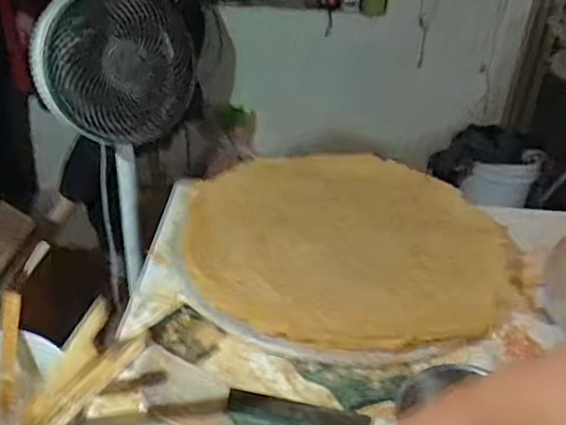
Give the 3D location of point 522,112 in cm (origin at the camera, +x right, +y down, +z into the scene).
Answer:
(95.8, -40.1, 239.5)

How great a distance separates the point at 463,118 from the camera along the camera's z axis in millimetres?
2464

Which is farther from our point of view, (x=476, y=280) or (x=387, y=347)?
(x=476, y=280)

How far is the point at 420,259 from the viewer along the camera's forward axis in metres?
1.140

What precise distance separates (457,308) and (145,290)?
537 millimetres

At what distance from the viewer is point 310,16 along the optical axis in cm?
196.4

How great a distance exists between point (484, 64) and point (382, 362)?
1664 mm

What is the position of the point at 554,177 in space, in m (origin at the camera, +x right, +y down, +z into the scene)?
(1.050, -0.136, 2.316)

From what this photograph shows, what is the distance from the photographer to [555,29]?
2.223 metres

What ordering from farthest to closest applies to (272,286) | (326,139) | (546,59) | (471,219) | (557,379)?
(326,139) → (546,59) → (471,219) → (272,286) → (557,379)

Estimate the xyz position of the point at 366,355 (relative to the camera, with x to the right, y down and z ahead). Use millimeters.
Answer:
(127, 218, 913)

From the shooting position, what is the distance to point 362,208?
1260 millimetres

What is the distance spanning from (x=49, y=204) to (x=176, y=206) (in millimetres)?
1650

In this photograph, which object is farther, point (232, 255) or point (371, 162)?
point (371, 162)

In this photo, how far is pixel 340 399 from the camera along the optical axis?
85.2cm

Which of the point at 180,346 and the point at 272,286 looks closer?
the point at 180,346

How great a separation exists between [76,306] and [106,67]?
0.675 meters

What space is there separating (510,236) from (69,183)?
4.440 ft

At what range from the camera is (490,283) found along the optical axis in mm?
1095

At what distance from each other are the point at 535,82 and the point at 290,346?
1851mm

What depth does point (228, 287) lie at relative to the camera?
1041 mm

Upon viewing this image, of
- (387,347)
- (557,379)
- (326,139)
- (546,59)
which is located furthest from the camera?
(326,139)

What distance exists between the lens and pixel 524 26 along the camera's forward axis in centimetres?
217.1
